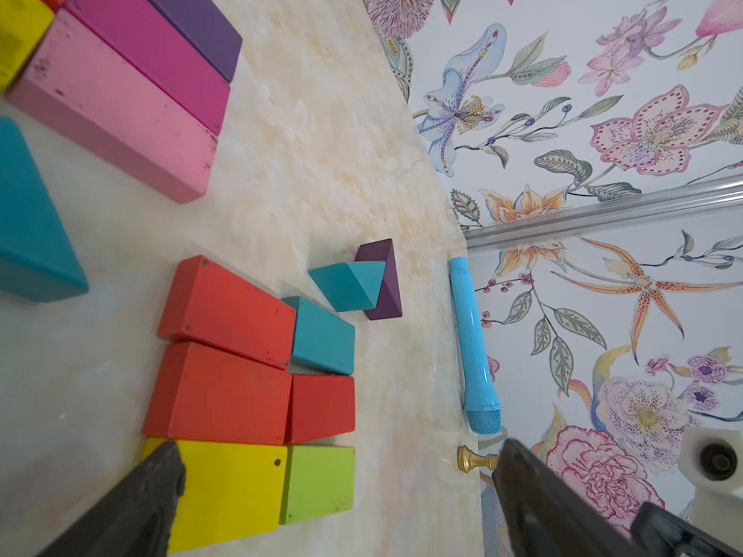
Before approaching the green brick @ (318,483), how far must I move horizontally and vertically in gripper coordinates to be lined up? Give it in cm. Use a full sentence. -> To center the green brick @ (318,483) on the tool axis, the gripper moves 1.2 cm left and 8.1 cm down.
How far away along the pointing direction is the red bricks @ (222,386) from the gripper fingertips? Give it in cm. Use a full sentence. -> Along the tool axis, the red bricks @ (222,386) sits beyond the tool tip by 3.6 cm.
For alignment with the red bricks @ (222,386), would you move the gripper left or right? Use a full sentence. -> With respect to the fingers, the red bricks @ (222,386) is located on the left.
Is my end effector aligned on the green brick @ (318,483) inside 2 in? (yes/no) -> No.
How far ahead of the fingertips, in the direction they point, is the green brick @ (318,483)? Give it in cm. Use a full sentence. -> Moving straight along its axis, the tool tip reaches the level of the green brick @ (318,483) after 4.6 cm.
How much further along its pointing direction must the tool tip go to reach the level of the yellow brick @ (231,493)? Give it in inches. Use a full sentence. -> Counting only the direction the gripper points, the yellow brick @ (231,493) is ahead of the jaw tips by 0.7 in.
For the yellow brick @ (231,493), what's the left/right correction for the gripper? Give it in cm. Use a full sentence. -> The horizontal offset in the image from the tool tip to the yellow brick @ (231,493) is 4.1 cm left.
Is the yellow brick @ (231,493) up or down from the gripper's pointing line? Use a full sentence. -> For pointing at the yellow brick @ (231,493), the required vertical shift in the gripper's frame is down.
